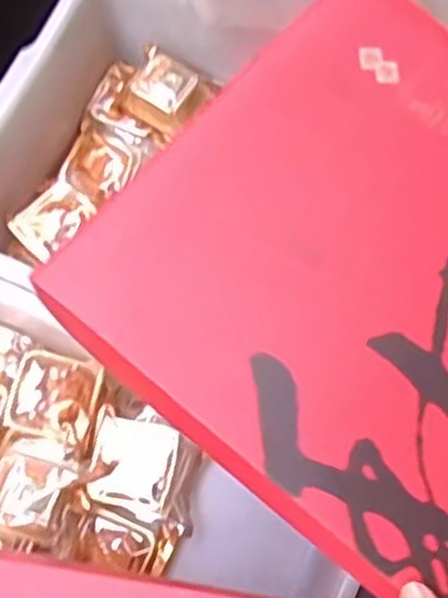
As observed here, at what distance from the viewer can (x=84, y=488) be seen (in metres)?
0.701

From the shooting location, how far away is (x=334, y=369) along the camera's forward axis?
46.5 centimetres

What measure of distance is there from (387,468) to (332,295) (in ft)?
0.393

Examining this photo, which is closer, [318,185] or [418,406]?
[418,406]

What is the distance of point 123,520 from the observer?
2.314 ft

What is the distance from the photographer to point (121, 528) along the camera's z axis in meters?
0.706

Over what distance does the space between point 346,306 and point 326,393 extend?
0.063 metres

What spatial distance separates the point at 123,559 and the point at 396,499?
0.350 m

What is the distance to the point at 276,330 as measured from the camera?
1.546ft

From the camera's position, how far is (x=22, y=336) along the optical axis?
742 mm

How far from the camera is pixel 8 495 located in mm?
674

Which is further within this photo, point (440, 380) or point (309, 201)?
point (309, 201)

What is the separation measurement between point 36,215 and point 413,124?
1.372ft

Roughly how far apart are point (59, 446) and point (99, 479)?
0.054 meters

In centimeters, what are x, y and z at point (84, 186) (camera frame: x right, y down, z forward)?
(-14.9, -12.0, 82.5)

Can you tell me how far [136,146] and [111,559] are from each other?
0.452 meters

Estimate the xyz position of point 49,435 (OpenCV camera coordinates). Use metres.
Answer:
(-0.165, 0.132, 0.715)

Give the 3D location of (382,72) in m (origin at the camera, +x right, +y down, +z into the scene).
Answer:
(0.118, -0.167, 0.542)

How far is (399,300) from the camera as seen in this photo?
48.7 cm

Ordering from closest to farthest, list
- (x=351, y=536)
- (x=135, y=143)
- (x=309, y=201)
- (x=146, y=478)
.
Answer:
1. (x=351, y=536)
2. (x=309, y=201)
3. (x=146, y=478)
4. (x=135, y=143)

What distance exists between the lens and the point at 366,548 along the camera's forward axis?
43.3 centimetres

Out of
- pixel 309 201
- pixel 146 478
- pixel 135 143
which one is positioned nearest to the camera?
pixel 309 201

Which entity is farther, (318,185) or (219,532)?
(219,532)
